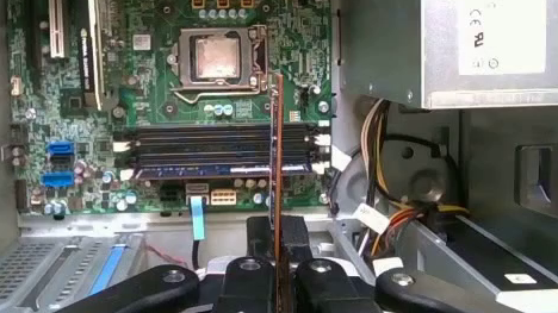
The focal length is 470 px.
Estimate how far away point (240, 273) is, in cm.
11.7
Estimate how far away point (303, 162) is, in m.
0.354
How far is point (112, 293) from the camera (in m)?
0.101
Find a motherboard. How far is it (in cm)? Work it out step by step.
Pixel: (153, 19)
Opposite edges: (8, 45), (329, 43)
Span in pixels = √((329 - 8)² + (45 - 43)²) = 321 px
True span ≈ 24.4 cm
Distance = focal length · true span / span in pixels = 470 · 24.4 / 321 = 35.7 cm
